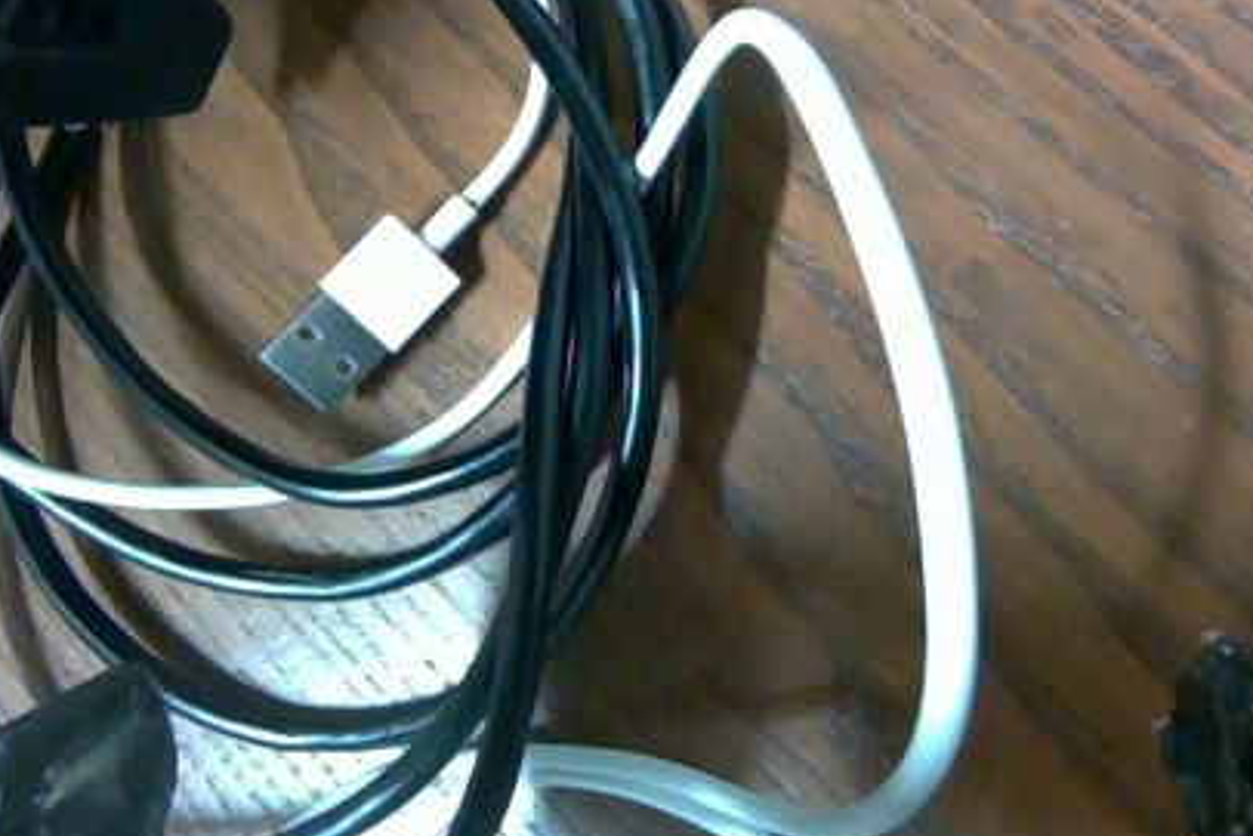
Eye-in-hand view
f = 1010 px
Distance of the USB plug from the lens?
=> 0.139 m
how long is the USB plug
=> 0.027 m
